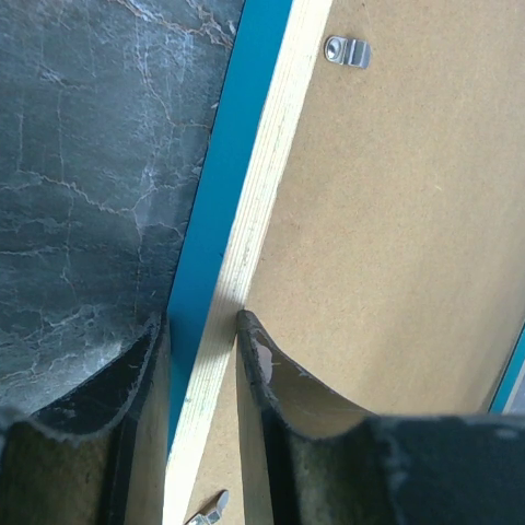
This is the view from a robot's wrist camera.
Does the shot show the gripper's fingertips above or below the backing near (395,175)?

below

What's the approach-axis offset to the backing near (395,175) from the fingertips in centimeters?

7.0

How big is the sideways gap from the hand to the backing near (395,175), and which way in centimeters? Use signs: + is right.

7.9

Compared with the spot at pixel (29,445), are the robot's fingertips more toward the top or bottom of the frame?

top

